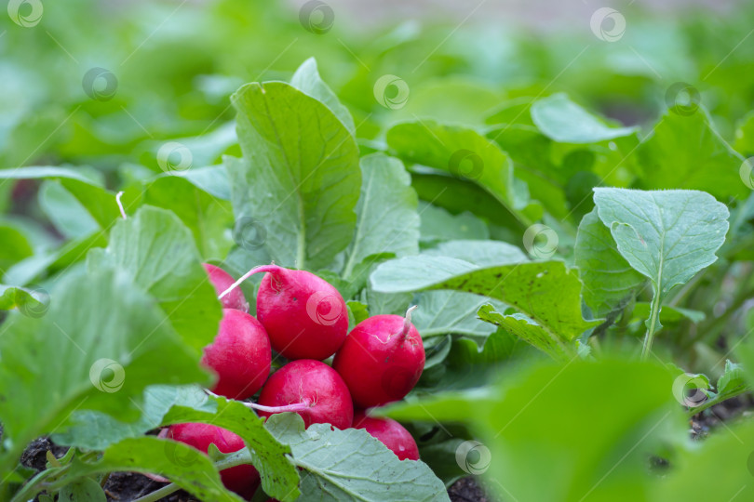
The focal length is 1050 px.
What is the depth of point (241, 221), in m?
0.371
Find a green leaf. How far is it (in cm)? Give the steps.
Pixel: (497, 283)
Edges: (380, 266), (598, 322)
Size in the image = √((598 - 380)² + (322 - 266)²) = 225 px
True size ≈ 6.3 cm
Depth = focal length · true size / size in the image = 1050 · 6.3 / 225 = 29.4 cm
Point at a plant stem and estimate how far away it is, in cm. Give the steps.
Pixel: (652, 325)
Edges: (644, 360), (658, 286)
Size in the image = √((658 - 644)² + (360 - 286)²) = 75 px
True size ≈ 2.3 cm
Depth = focal length · true size / size in the image = 1050 · 2.3 / 75 = 32.2 cm
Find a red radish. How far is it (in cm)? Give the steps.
Pixel: (299, 312)
Edges: (250, 270), (339, 346)
Size in the image = √((339 - 250)² + (346 - 270)²) = 117 px
True size ≈ 3.5 cm
Depth = focal length · true size / size in the image = 1050 · 3.5 / 117 = 31.4 cm
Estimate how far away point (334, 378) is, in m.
0.315
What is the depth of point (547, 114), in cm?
43.0
